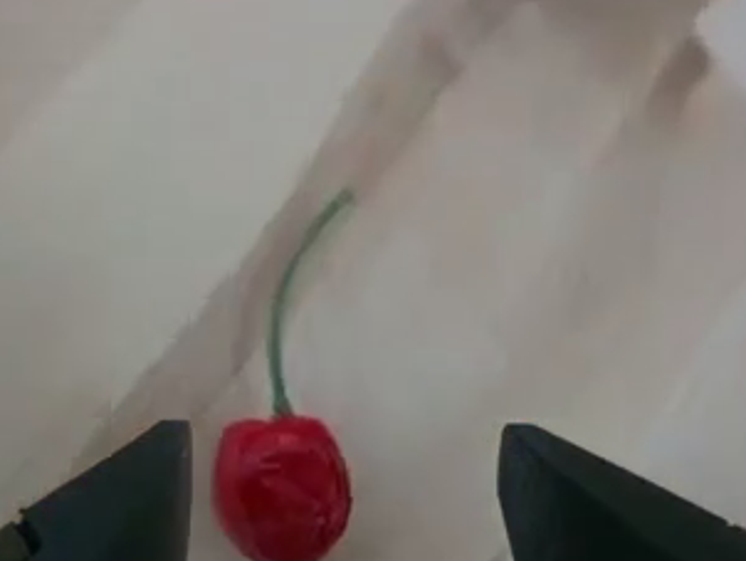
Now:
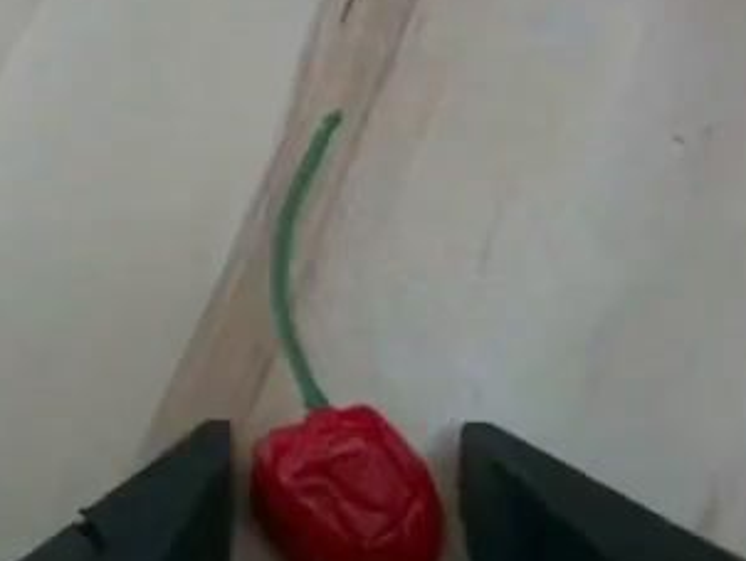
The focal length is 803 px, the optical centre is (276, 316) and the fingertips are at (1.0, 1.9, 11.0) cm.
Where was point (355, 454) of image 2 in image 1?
[302, 453]
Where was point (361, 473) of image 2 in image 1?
[304, 468]
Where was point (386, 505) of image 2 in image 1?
[317, 495]
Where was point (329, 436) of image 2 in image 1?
[286, 436]
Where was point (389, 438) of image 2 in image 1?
[328, 446]
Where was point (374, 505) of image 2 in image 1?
[308, 493]
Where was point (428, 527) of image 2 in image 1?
[340, 515]
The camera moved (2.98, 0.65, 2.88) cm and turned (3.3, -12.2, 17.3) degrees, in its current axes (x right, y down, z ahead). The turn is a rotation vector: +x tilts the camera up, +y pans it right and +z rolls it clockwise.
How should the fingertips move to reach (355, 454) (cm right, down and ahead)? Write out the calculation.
Same point in image 1: (302, 453)
Lens distortion: small
Corrected for the turn = (302, 453) rotated by (-3.3, 12.2, -17.3) degrees = (525, 465)
Shift in x = 525 - 355 = 170 px
Pixels from centre = 525 - 276 = 249 px
Depth = (focal length * move right - pixels from centre * move ahead) / shift = (803 * 2.98 - 249 * 2.88) / 170 = (2392.94 - 717.12) / 170 = 1675.82 / 170 = 9.9 cm
Right of the camera = (x - centre x) * depth / focal length = (355 - 276) * 9.9 / 803 = 1.0 cm
Down from the camera = (y - centre y) * depth / focal length = (454 - 316) * 9.9 / 803 = 1.7 cm
From the fingertips = (right, down, depth) - fingertips = (1.0, 1.7, 9.9) - (1.0, 1.9, 11.0) = (0.0, -0.2, -1.1) cm
Would closing now pinch that exact spot? yes
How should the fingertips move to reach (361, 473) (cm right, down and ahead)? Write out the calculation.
Same point in image 1: (304, 468)
Lens distortion: small
Corrected for the turn = (304, 468) rotated by (-3.3, 12.2, -17.3) degrees = (532, 480)
Shift in x = 532 - 361 = 171 px
Pixels from centre = 532 - 276 = 256 px
Depth = (focal length * move right - pixels from centre * move ahead) / shift = (803 * 2.98 - 256 * 2.88) / 171 = (2392.94 - 737.28) / 171 = 1655.66 / 171 = 9.7 cm
Right of the camera = (x - centre x) * depth / focal length = (361 - 276) * 9.7 / 803 = 1.0 cm
Down from the camera = (y - centre y) * depth / focal length = (473 - 316) * 9.7 / 803 = 1.9 cm
From the fingertips = (right, down, depth) - fingertips = (1.0, 1.9, 9.7) - (1.0, 1.9, 11.0) = (0.0, 0.0, -1.3) cm
Would closing now pinch that exact spot? yes
